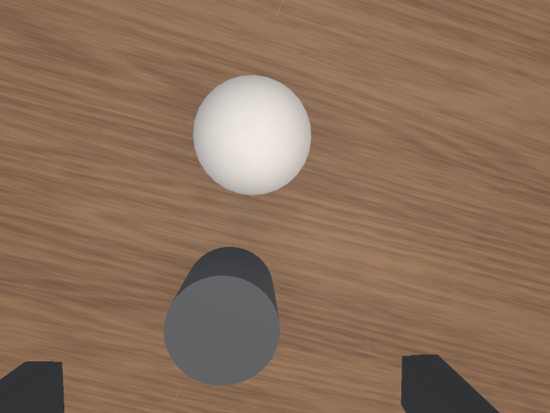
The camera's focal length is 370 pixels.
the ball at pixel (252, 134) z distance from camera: 139 mm
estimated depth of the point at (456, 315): 210 mm
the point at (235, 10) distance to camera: 183 mm
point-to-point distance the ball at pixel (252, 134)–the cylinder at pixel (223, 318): 75 mm
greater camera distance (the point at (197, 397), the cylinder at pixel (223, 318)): the point at (197, 397)
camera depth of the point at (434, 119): 196 mm
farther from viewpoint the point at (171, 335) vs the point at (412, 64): the point at (412, 64)
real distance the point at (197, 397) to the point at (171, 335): 79 mm
